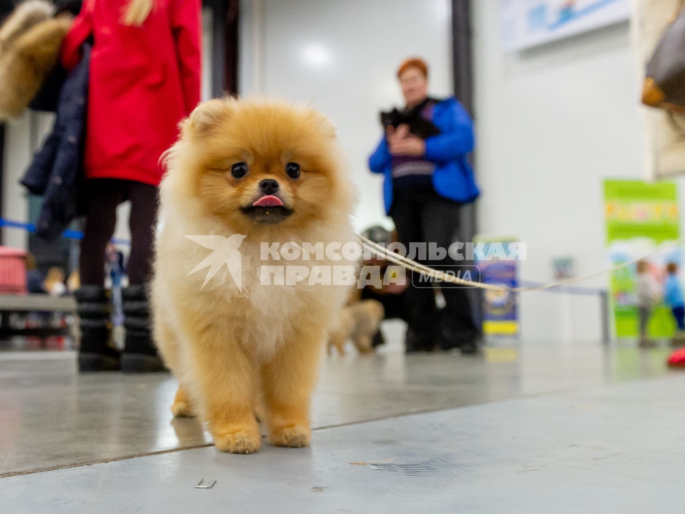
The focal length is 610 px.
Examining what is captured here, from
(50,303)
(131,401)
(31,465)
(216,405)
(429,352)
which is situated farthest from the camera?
(50,303)

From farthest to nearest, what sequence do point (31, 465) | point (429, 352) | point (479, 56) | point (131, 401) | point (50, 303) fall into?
1. point (479, 56)
2. point (50, 303)
3. point (429, 352)
4. point (131, 401)
5. point (31, 465)

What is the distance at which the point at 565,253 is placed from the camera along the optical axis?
286 inches

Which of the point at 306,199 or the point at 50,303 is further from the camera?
the point at 50,303

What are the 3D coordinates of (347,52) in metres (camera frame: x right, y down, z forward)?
(0.07, -3.10, 9.34)

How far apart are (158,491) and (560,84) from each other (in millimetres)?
7515

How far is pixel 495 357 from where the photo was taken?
3.98 m

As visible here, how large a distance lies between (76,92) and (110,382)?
120cm

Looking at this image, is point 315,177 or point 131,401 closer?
point 315,177

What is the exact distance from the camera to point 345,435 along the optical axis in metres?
1.31

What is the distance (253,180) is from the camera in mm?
1208

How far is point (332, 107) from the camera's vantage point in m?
9.48

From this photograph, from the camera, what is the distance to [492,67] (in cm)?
790

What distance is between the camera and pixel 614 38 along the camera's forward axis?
6.90 m

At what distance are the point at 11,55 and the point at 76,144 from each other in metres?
0.48

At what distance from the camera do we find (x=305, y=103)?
137 cm

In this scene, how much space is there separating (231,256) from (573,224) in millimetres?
6741

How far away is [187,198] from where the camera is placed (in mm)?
1272

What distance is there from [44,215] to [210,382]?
1687 millimetres

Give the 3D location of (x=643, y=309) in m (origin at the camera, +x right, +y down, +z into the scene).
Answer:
(2.88, 0.50, 5.82)

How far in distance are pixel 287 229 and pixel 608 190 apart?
5.66 metres

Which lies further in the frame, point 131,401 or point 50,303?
point 50,303

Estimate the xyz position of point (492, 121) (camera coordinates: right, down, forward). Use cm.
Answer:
(193, -173, 786)
